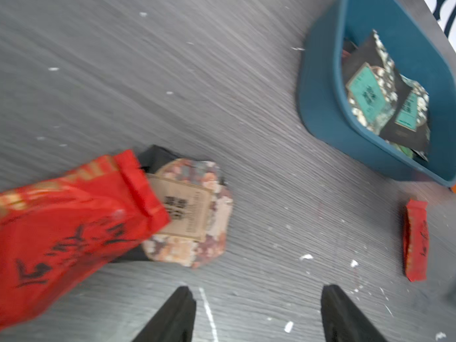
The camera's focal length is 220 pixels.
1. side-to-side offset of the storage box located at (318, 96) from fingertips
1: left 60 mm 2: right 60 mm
2: right 60 mm
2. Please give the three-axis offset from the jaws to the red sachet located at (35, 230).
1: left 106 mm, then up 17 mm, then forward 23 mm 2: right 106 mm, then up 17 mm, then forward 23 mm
1: left 106 mm, then up 17 mm, then forward 23 mm
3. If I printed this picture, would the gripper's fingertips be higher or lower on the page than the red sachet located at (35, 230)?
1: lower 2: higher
1: lower
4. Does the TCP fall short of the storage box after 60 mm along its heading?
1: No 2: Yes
2: Yes
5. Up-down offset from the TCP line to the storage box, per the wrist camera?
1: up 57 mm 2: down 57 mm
1: up 57 mm
